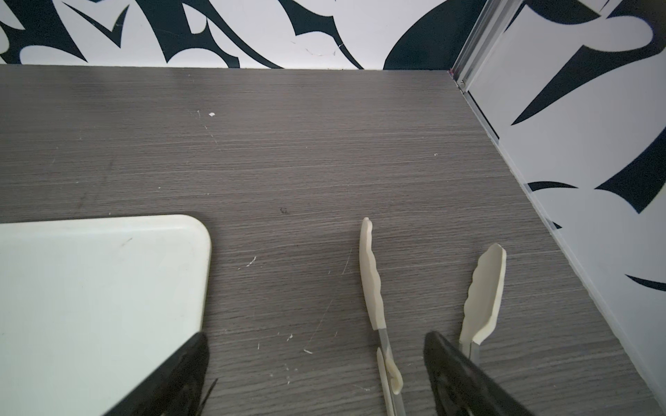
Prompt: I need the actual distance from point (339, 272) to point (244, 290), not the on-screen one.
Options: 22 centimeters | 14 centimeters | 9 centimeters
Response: 9 centimeters

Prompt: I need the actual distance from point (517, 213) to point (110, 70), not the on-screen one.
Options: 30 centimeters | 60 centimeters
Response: 60 centimeters

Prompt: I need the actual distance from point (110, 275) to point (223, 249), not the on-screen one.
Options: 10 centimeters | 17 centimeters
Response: 10 centimeters

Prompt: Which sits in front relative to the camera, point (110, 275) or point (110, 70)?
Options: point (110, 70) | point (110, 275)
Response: point (110, 275)

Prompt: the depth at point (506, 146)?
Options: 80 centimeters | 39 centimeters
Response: 39 centimeters

